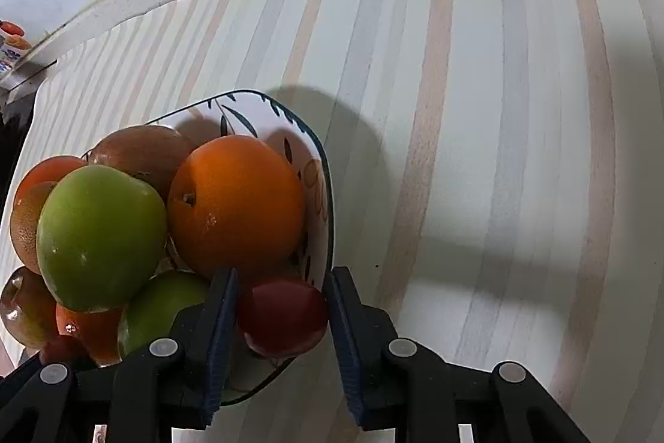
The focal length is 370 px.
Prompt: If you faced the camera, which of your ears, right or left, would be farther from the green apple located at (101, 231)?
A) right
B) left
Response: B

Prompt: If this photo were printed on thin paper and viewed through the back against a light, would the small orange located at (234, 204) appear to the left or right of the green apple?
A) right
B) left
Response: B

